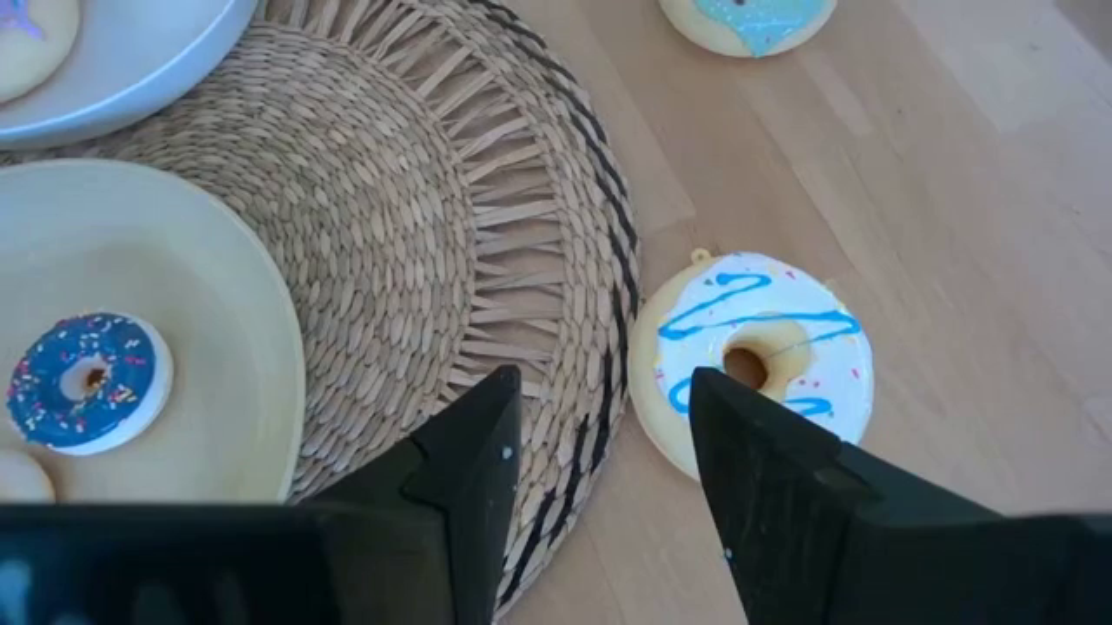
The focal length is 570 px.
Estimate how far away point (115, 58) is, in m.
0.26
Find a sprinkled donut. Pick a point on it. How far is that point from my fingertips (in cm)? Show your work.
Where the fingertips would meet: at (612, 408), depth ≈ 10.9 cm
Sprinkled donut: at (94, 372), depth ≈ 19.0 cm
Ahead = object depth − fingertip depth = 19.0 − 10.9 = 8.1 cm
Right of the fingertips ≈ -16.9 cm
Down from the fingertips ≈ 0.2 cm
Distance = √(ahead² + right² + down²) = √(8.1² + (-16.9)² + 0.2²) = 18.7 cm
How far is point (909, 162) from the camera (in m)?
0.24
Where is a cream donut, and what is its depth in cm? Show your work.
Position in the image: (739, 302)
Edge pixels: (632, 377), (861, 328)
Apparent size = √((861 − 632)² + (377 − 328)²) = 234 px
True size ≈ 7.9 cm
Depth = focal length × true size ÷ apparent size = 570 × 7.9 ÷ 234 = 19.2 cm
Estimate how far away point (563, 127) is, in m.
0.25
